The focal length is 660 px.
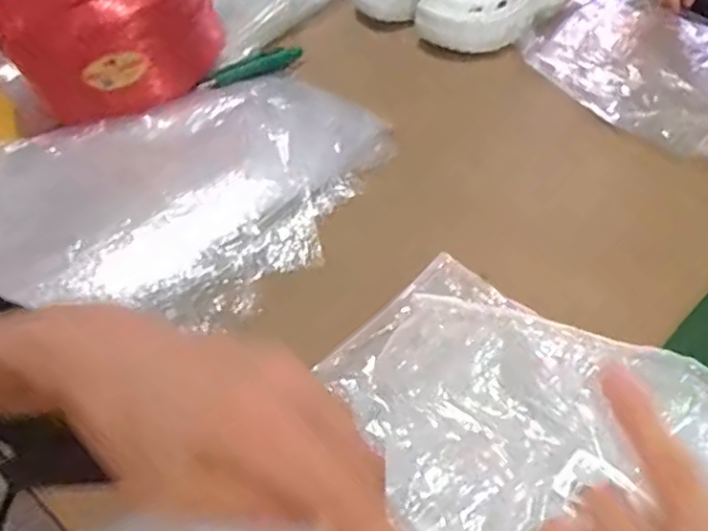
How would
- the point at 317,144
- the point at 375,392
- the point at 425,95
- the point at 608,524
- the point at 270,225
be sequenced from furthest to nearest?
1. the point at 425,95
2. the point at 317,144
3. the point at 270,225
4. the point at 375,392
5. the point at 608,524

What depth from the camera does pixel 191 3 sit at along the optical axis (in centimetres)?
79.3

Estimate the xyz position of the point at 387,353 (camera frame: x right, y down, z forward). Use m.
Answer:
(0.028, 0.074, 0.555)

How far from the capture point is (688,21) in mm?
915

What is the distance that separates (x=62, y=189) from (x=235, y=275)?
0.232 m

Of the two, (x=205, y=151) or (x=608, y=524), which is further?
(x=205, y=151)

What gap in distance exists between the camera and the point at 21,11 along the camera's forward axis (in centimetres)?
75.9

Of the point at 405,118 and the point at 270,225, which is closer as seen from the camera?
the point at 270,225

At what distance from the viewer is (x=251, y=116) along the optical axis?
74.7cm

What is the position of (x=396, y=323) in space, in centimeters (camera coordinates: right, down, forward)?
(3.8, 5.1, 57.5)

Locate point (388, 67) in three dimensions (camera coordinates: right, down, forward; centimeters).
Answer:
(4.7, -26.6, 87.7)

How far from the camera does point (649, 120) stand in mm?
755

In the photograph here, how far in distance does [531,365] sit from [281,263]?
0.839ft

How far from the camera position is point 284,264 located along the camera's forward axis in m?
0.645

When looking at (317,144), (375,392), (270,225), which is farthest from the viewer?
(317,144)

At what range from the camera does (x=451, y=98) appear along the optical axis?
0.816 metres

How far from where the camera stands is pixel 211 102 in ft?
2.607

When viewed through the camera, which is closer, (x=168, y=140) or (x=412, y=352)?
(x=412, y=352)

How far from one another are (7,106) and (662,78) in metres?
0.907

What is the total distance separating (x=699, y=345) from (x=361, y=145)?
1.340ft

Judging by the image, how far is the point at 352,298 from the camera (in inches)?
26.07

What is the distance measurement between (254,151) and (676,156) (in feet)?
1.524

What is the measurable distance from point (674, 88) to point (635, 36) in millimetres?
140
